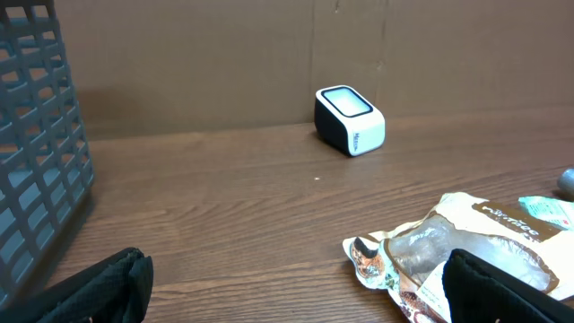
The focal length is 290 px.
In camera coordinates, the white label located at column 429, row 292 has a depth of 24.2 cm.
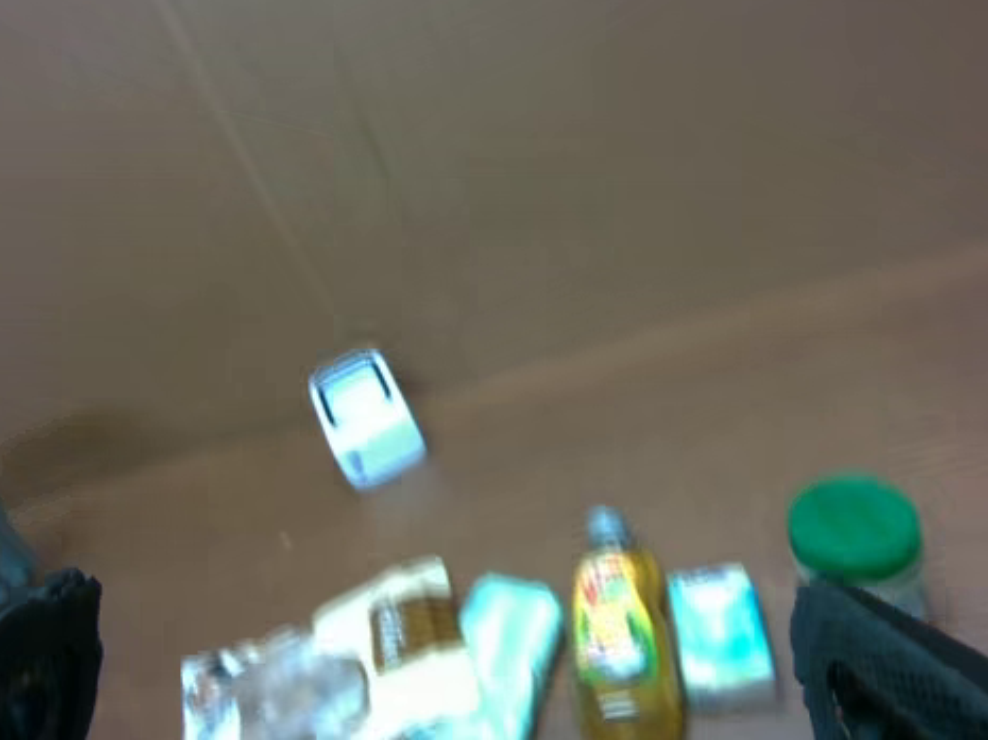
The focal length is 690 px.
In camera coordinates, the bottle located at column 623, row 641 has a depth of 41.6 cm.
